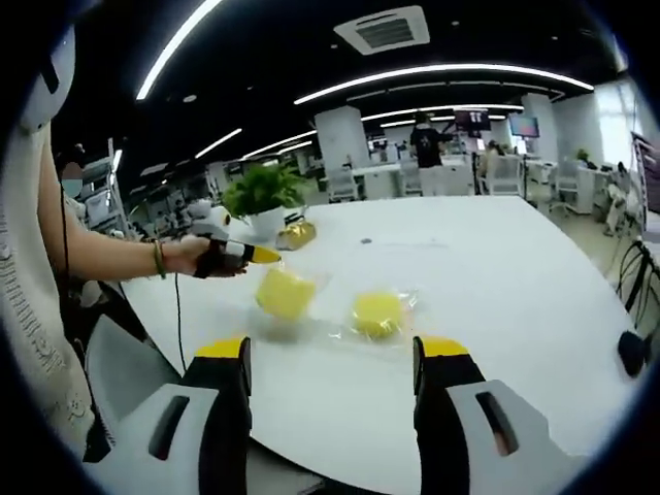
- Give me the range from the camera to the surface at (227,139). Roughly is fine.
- 492 cm
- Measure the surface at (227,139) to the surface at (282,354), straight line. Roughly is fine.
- 613 cm
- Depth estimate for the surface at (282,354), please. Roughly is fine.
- 32 cm
